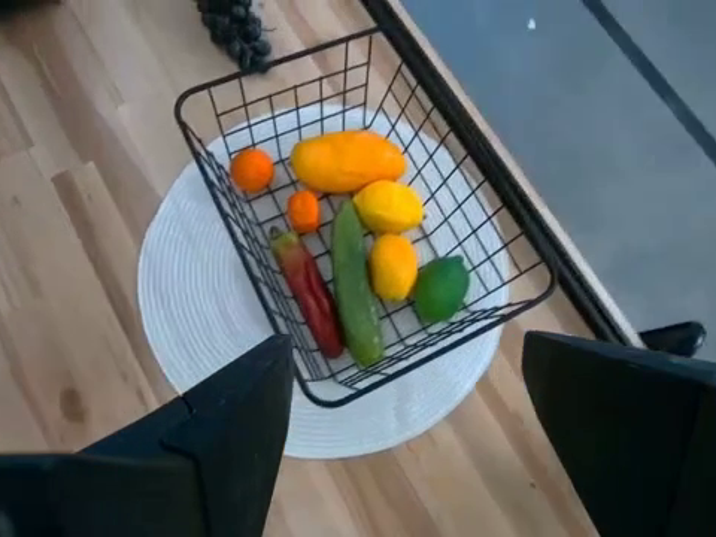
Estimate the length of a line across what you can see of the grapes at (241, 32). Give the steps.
Actual size ≈ 5.9 cm
Opposite edges: (214, 42), (261, 25)
Size in the image = √((261 - 214)² + (42 - 25)²) = 50 px
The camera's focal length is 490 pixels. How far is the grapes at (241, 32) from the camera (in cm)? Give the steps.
Distance = focal length × actual size / size in the image = 490 × 5.9 / 50 = 57.8 cm
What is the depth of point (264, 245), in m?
0.498
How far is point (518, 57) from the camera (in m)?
1.776
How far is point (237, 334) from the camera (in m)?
0.469
